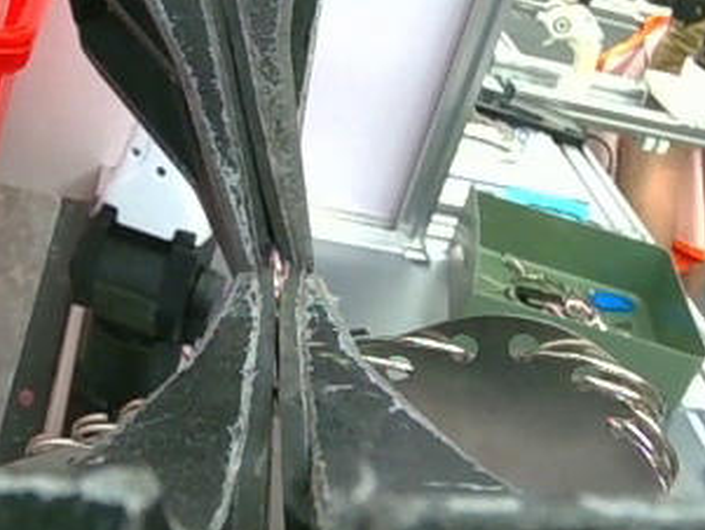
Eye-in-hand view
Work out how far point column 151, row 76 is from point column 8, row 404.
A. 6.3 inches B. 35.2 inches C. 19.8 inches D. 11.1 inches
C
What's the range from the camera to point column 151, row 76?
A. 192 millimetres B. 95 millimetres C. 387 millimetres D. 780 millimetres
A
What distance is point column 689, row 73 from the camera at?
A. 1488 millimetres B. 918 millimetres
A
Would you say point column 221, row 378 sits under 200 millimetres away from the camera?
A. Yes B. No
A
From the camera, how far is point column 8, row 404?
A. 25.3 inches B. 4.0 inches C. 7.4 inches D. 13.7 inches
A
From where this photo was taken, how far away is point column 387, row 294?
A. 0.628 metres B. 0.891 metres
B
